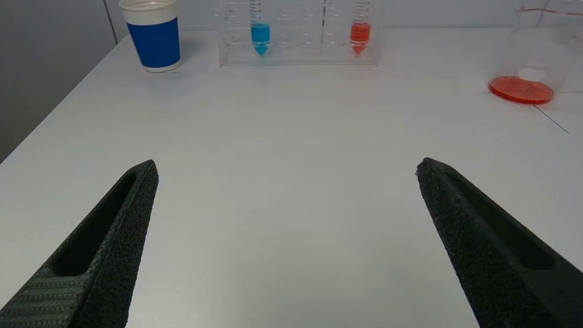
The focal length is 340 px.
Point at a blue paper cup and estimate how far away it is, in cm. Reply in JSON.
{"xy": [149, 9], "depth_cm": 44.7}
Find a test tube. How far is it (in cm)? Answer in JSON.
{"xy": [260, 29], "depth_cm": 49.8}
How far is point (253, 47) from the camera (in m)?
0.527
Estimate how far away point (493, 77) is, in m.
0.447
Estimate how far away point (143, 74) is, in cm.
51.3
